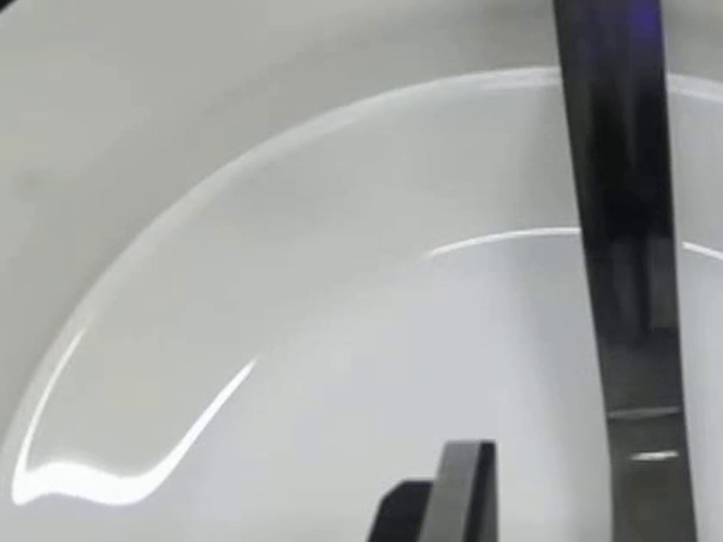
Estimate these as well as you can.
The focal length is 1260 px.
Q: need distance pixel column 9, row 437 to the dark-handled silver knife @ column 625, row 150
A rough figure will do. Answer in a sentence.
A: Taking depth into account, pixel column 9, row 437 and the dark-handled silver knife @ column 625, row 150 are 11 centimeters apart.
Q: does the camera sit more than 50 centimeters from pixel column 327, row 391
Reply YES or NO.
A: NO
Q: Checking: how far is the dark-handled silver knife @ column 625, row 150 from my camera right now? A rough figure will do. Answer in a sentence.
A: In this image, the depth of the dark-handled silver knife @ column 625, row 150 is roughly 18 centimeters.
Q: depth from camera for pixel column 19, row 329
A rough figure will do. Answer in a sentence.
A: Looking through the camera, pixel column 19, row 329 is about 22 centimeters away.
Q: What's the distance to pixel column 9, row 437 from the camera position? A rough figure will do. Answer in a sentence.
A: The depth of pixel column 9, row 437 is 22 centimeters.
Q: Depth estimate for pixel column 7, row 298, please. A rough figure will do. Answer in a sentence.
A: The depth of pixel column 7, row 298 is 22 centimeters.
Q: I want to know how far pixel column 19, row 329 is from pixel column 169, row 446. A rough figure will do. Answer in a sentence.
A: The distance from pixel column 19, row 329 to pixel column 169, row 446 is 3 centimeters.
